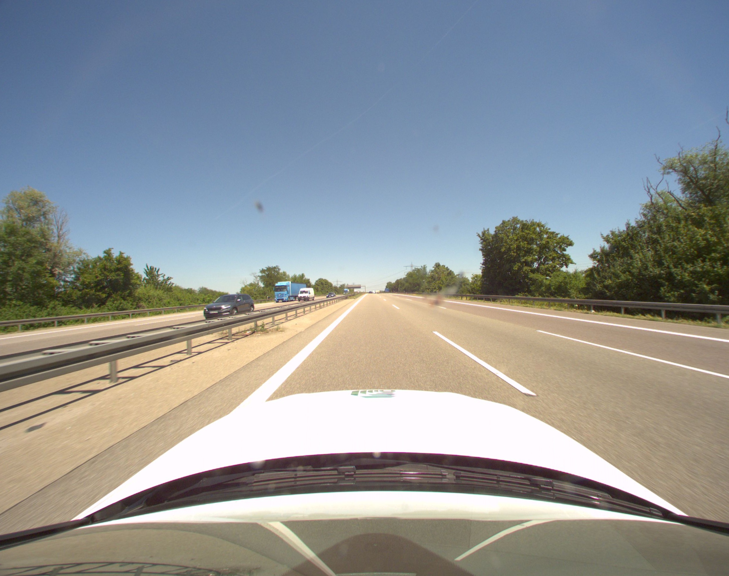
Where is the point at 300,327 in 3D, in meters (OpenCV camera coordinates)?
(-2.90, 1.71, 11.42)

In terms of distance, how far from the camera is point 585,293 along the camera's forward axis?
20.8 meters

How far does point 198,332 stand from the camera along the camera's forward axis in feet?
22.0

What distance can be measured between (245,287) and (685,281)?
65898mm

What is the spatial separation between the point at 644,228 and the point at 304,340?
21389 mm

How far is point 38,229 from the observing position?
2461 centimetres

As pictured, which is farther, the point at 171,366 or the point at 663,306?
the point at 663,306

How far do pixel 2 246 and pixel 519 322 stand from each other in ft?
115

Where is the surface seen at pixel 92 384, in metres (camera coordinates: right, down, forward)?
(-4.77, 1.67, 4.70)

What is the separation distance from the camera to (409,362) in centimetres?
567

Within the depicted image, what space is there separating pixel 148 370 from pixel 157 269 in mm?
45270

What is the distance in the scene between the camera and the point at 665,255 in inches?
565

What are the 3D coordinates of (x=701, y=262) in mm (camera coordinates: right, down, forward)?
(15538, -1099, 12774)

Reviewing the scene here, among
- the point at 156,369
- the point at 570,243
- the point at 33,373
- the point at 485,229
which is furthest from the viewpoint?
the point at 485,229

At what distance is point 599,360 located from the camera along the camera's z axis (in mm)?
5717

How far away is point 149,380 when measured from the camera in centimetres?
485

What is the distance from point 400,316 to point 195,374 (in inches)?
452

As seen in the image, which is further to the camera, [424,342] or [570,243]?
[570,243]

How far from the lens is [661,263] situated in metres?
14.7

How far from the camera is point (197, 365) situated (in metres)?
5.77

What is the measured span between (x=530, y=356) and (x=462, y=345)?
63.4 inches

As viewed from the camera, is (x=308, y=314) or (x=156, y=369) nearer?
(x=156, y=369)

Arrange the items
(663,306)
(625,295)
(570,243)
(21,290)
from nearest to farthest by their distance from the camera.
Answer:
(663,306)
(625,295)
(21,290)
(570,243)
